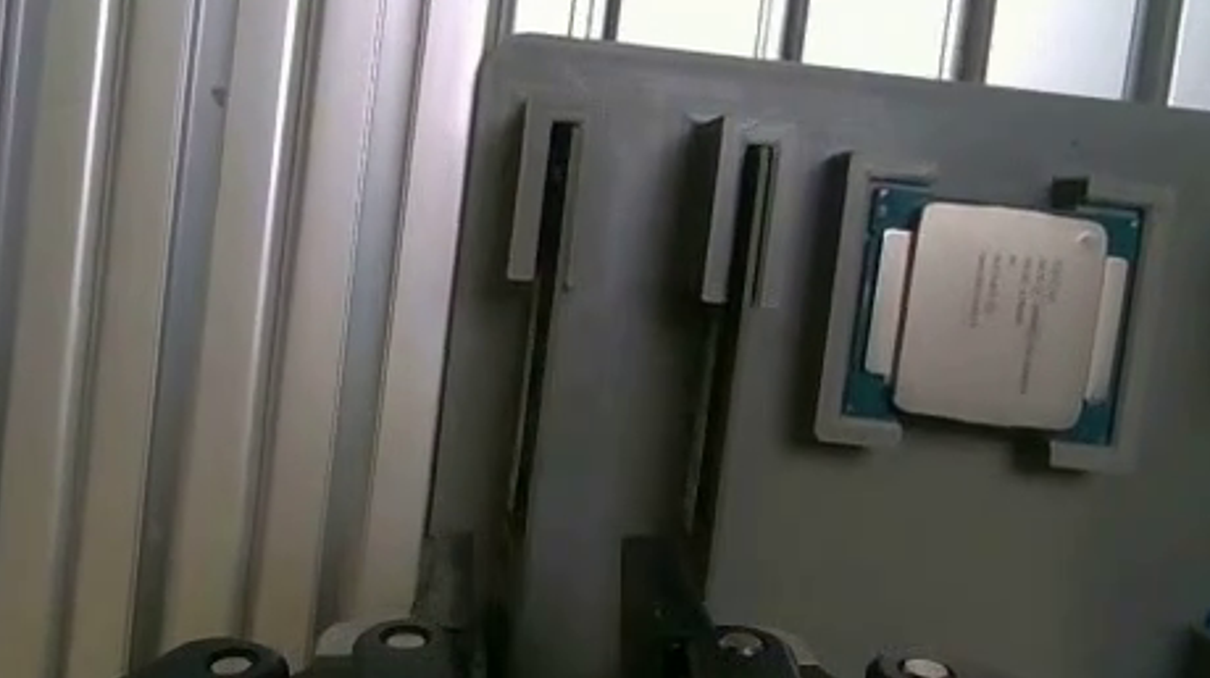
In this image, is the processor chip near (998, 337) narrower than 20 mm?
no
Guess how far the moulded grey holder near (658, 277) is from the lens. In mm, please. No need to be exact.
215 mm
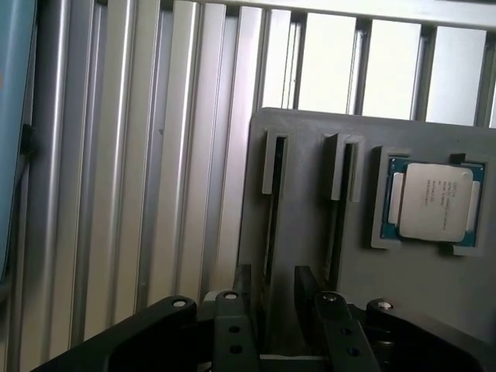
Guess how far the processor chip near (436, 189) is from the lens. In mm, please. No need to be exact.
167 mm
